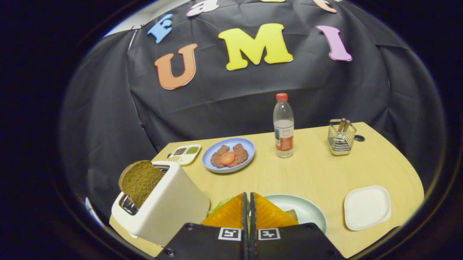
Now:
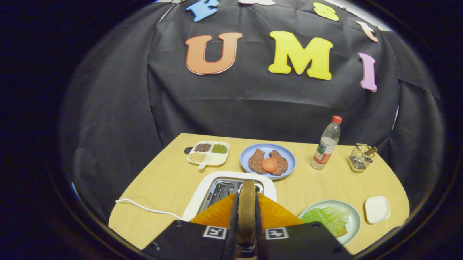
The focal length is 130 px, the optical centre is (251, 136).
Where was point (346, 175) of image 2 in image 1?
[323, 161]
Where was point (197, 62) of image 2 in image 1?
[167, 79]
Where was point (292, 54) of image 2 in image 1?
[243, 47]
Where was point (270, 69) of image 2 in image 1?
[228, 68]
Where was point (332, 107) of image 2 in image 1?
[303, 87]
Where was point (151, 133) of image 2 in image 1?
[148, 147]
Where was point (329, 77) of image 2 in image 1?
[290, 58]
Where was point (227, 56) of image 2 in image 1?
[189, 67]
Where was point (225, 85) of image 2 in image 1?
[193, 93]
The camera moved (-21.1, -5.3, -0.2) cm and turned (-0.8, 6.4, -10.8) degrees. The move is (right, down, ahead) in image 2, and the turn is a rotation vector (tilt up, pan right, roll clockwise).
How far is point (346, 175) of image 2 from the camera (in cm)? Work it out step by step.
Same point in image 1: (323, 161)
Lens distortion: too large to triangulate
Depth ≈ 39.0 cm
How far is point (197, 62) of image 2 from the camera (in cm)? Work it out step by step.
Same point in image 1: (167, 79)
Lens distortion: too large to triangulate
Depth ≈ 55.2 cm
